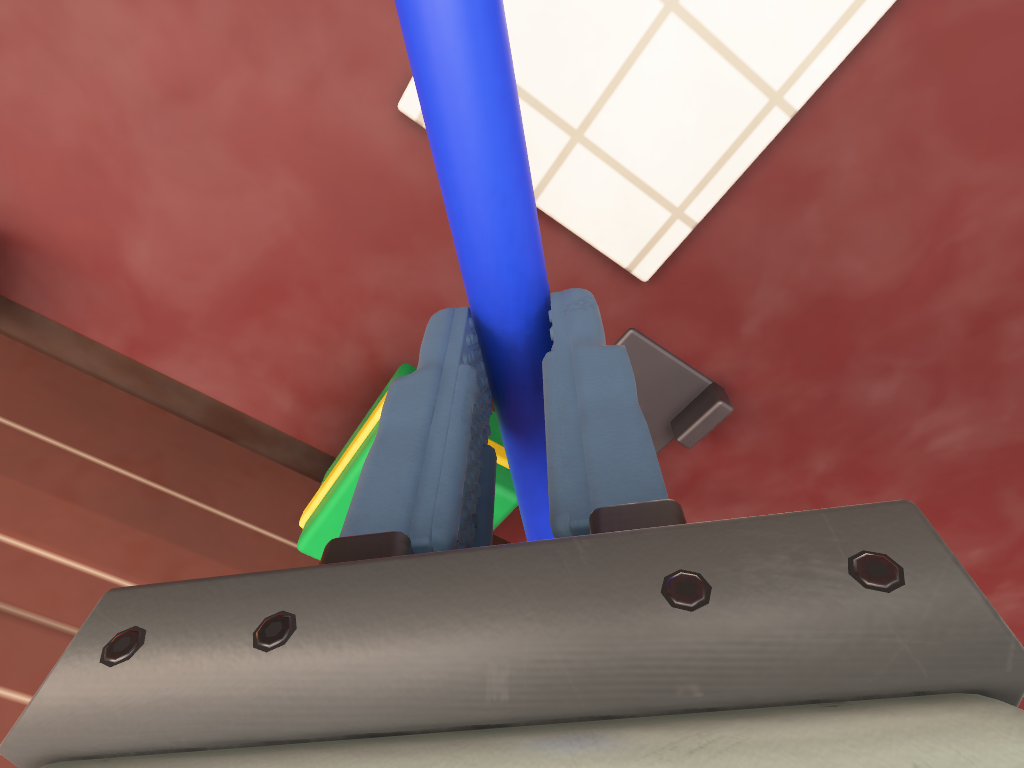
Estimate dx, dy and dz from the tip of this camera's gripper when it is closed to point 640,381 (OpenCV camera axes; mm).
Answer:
(59, 8, 130)

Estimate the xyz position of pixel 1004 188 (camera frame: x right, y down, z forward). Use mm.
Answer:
(191, -76, 233)

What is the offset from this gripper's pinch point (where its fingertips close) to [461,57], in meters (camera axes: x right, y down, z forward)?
(-0.011, -0.050, -0.045)

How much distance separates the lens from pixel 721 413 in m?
0.27

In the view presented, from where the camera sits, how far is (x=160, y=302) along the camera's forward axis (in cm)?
26.7

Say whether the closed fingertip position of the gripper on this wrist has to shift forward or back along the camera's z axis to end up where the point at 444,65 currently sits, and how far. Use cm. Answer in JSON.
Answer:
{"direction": "back", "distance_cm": 4.4}

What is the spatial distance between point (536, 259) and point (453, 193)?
0.077 ft

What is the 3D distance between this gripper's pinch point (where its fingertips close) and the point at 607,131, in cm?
11.1

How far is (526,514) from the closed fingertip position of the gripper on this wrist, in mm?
54

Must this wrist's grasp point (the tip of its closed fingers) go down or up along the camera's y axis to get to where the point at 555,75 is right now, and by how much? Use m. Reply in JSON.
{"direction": "up", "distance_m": 0.098}

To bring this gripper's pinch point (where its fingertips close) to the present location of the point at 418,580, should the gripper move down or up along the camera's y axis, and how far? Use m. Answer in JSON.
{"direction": "down", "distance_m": 0.031}

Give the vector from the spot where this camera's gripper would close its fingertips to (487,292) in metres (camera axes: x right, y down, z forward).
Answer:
(-0.007, -0.011, -0.018)

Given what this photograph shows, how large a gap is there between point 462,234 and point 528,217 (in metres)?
0.01

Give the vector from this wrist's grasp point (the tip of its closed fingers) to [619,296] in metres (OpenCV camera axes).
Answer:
(0.045, -0.029, 0.108)

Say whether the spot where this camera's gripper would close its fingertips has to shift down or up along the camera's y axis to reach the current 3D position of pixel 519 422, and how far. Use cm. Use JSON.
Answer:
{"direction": "down", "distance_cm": 1.9}

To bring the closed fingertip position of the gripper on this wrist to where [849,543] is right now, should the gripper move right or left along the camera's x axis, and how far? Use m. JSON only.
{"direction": "right", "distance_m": 0.032}

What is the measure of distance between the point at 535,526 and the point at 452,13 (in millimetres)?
131

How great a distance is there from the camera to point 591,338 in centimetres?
12.3

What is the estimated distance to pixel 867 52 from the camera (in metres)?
0.21

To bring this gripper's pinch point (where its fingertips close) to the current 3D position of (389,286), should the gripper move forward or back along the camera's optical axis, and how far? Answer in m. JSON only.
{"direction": "forward", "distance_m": 0.107}
